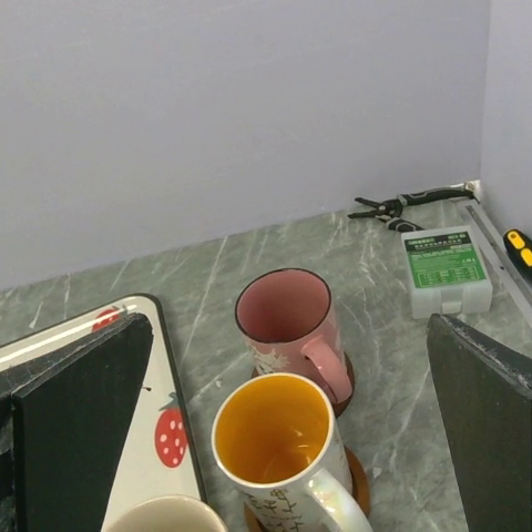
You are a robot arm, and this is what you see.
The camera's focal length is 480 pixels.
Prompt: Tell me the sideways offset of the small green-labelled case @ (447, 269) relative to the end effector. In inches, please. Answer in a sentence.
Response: The sideways correction needed to align the end effector with the small green-labelled case @ (447, 269) is 6.3 in right.

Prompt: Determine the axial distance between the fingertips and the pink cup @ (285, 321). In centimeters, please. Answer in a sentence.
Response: The approach depth from the fingertips to the pink cup @ (285, 321) is about 17.1 cm.

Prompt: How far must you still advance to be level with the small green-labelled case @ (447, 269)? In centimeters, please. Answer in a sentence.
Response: The approach-axis offset between the TCP and the small green-labelled case @ (447, 269) is 25.5 cm.

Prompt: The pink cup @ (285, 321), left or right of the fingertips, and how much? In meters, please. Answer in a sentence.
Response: The left-right offset of the pink cup @ (285, 321) with respect to the end effector is 0.015 m left.

